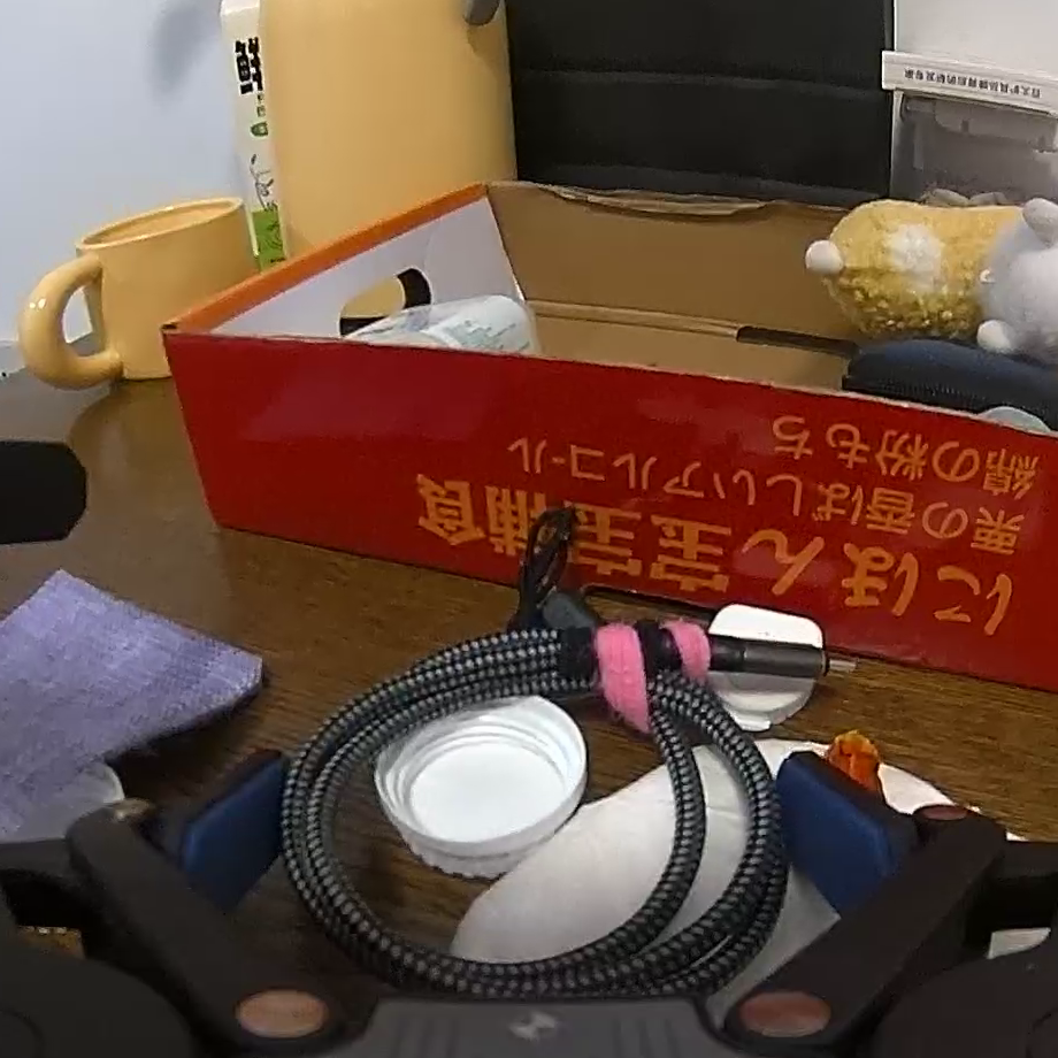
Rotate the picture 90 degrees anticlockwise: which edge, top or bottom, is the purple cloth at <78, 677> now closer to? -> Bottom.
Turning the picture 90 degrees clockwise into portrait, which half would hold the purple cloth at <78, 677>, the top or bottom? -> Top.
